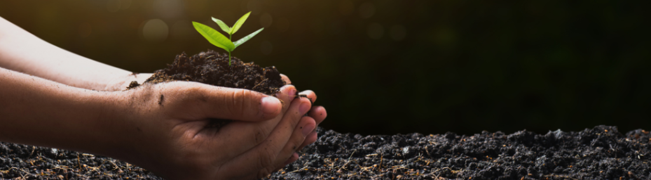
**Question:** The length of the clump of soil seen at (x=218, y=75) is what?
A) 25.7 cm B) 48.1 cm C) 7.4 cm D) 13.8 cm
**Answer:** D) 13.8 cm

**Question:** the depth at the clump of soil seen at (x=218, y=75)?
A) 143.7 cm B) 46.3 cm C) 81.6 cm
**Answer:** B) 46.3 cm

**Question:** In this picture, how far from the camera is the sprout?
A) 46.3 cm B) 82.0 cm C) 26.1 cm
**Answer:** A) 46.3 cm

